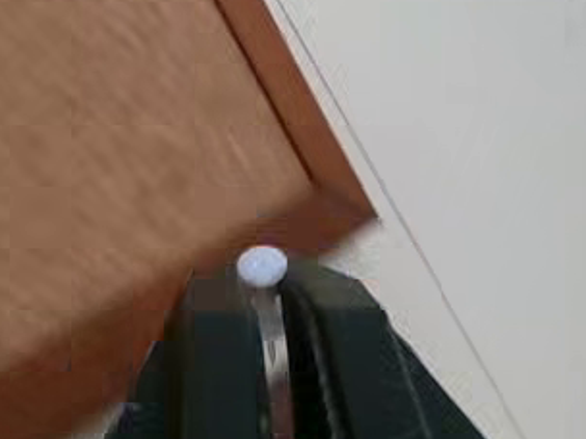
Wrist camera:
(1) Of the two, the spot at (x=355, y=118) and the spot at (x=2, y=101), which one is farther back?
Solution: the spot at (x=355, y=118)
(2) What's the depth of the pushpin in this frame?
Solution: 9.9 centimeters
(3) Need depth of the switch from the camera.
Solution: I don't see the switch anywhere in the frame.
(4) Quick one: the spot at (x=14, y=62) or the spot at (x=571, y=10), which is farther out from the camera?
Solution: the spot at (x=571, y=10)
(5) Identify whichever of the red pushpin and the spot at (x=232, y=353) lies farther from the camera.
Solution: I don't see a red pushpin.
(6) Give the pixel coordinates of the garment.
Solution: I'd need a view that shows the garment, and this one doesn't.
